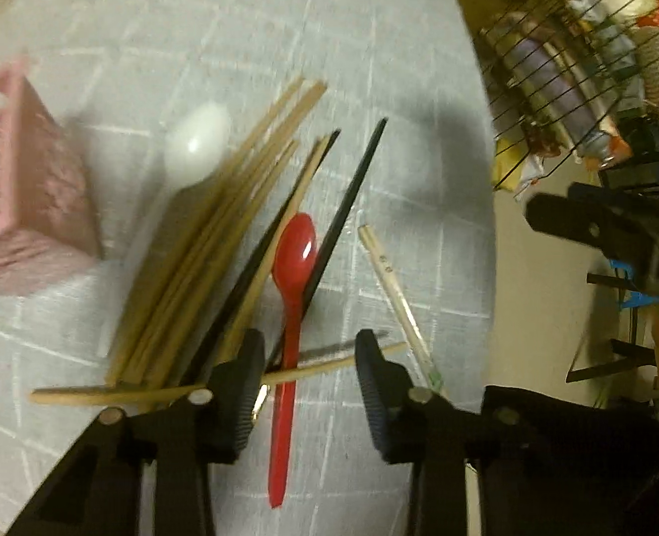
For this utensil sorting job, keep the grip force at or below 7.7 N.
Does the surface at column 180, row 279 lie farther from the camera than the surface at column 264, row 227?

No

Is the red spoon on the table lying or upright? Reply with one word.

Lying

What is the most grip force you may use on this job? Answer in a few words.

7.7 N at most

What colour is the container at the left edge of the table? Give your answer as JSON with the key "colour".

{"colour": "pink"}

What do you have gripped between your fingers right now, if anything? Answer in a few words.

Nothing is gripped

